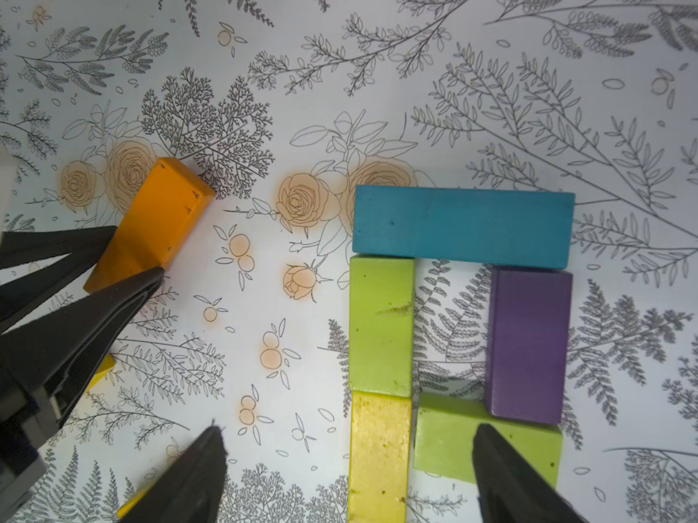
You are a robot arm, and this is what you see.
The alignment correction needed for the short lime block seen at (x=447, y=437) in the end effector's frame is 46 mm to the right and 49 mm down.
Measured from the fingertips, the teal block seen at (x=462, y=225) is 93 mm away.
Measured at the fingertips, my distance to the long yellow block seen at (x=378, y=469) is 82 mm.
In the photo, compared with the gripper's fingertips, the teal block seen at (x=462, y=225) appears higher.
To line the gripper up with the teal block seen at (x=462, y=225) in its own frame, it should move 50 mm to the right and 33 mm up.
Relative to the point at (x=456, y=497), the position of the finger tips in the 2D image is higher.
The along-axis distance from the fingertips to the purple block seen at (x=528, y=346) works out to 48 mm.
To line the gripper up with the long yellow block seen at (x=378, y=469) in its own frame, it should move 16 mm to the right and 71 mm down.
